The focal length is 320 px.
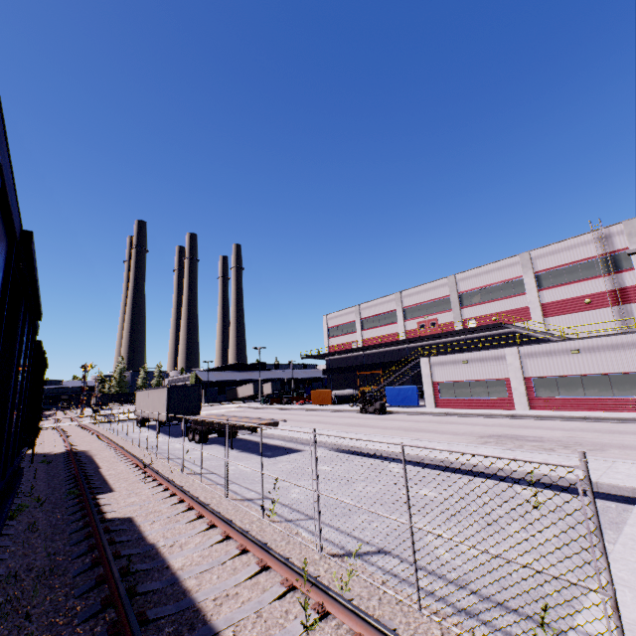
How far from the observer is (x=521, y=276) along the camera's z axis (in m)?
33.0

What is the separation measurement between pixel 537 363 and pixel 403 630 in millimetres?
26087

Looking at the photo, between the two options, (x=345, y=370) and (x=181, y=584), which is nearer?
(x=181, y=584)

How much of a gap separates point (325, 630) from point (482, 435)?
1562 cm

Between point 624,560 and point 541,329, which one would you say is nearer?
point 624,560

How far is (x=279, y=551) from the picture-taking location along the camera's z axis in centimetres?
579

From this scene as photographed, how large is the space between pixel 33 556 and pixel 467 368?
29.4 metres

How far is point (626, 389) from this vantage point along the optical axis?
20641mm

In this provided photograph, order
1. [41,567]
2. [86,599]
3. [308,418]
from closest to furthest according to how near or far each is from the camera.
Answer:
[86,599] < [41,567] < [308,418]

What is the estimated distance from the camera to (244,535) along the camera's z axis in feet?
19.7

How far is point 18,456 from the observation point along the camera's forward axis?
6.91 meters

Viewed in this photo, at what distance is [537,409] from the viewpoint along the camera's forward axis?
24234 millimetres

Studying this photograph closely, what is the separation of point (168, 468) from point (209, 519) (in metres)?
6.71

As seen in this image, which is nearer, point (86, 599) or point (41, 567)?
point (86, 599)

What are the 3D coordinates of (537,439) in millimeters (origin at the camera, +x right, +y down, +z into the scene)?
(10287, 5715, 14930)

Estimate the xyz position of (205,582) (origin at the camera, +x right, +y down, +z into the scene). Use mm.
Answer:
(-1771, 4158, 4992)

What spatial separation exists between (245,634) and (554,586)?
4.77 m

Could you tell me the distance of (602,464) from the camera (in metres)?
9.62

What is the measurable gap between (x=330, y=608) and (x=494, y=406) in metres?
27.1

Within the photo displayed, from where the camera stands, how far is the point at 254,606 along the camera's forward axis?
436 cm

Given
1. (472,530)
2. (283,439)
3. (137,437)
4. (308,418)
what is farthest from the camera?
(308,418)

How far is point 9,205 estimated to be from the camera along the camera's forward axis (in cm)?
288

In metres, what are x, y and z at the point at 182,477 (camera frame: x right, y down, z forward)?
(-4.82, 5.67, 11.30)
